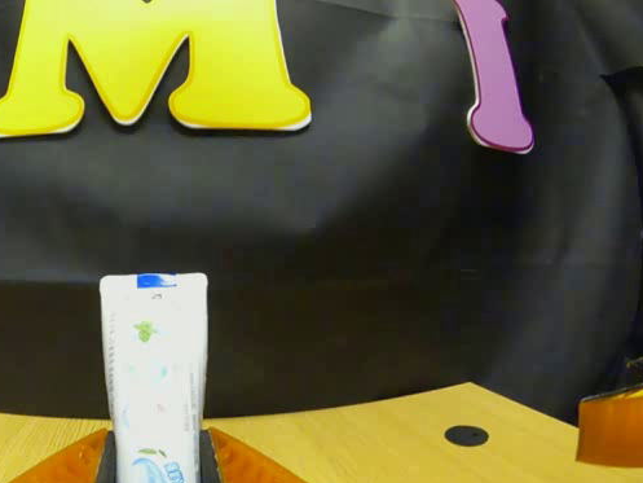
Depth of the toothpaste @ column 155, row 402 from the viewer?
0.118 meters
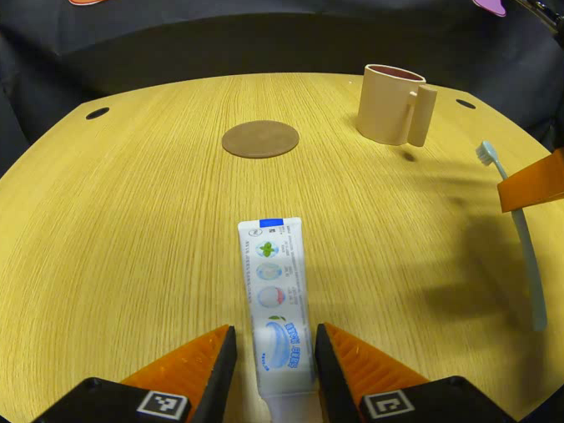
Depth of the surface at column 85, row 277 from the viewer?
0.151 meters
